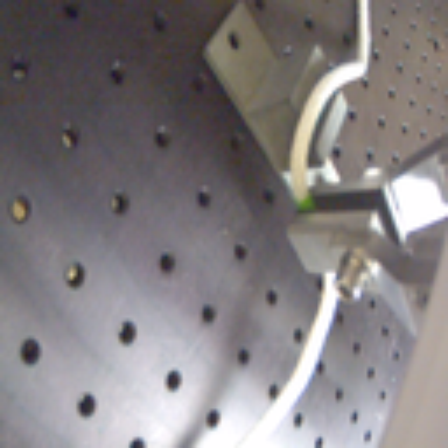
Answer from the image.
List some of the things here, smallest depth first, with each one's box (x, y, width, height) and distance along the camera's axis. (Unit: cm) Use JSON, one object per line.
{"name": "white cable", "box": [290, 0, 81, 203], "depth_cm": 13.7}
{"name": "metal bracket", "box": [206, 4, 140, 168], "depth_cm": 14.9}

